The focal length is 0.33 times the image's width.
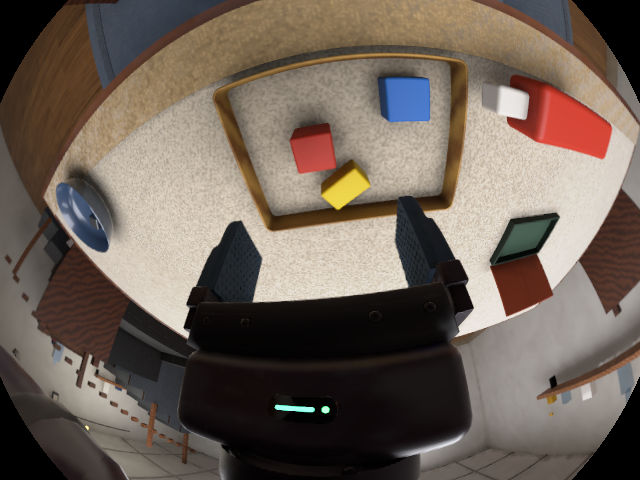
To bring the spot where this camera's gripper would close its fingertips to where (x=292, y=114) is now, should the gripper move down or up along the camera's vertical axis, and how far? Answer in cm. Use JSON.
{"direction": "up", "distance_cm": 12.1}

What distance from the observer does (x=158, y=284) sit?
17.02 inches

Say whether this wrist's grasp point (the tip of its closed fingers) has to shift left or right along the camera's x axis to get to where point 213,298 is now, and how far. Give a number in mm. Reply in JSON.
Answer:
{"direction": "left", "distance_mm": 53}

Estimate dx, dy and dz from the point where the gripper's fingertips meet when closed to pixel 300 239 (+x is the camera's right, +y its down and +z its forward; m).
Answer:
(-0.030, 0.005, 0.179)

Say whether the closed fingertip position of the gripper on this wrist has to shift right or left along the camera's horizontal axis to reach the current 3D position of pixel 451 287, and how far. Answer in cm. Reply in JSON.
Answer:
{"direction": "right", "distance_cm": 4.8}

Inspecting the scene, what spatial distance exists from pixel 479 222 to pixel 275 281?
38.6 centimetres

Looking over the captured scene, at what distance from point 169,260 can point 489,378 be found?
4.957 m

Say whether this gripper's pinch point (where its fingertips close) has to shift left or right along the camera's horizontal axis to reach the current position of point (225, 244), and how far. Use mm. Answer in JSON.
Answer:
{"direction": "left", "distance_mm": 54}

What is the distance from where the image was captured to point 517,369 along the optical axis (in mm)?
1775

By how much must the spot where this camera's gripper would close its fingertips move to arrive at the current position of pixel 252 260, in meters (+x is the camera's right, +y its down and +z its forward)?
(-0.046, 0.019, 0.002)

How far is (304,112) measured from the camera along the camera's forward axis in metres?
0.184

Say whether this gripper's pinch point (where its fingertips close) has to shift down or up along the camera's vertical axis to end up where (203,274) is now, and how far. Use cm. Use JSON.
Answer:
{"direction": "down", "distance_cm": 2.3}

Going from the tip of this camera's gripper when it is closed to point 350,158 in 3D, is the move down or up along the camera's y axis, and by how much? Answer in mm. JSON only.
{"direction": "up", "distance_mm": 85}

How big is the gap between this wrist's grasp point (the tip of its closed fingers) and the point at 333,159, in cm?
8.7

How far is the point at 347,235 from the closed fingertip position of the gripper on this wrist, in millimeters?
177

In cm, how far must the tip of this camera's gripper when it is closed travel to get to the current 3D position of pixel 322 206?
14.2

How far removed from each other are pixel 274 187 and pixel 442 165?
212mm

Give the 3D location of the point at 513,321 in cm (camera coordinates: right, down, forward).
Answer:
(307.2, 129.4, 213.2)

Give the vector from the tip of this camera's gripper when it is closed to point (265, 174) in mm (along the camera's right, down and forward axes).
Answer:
(-66, -72, 103)

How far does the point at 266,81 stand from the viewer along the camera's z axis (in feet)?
0.520
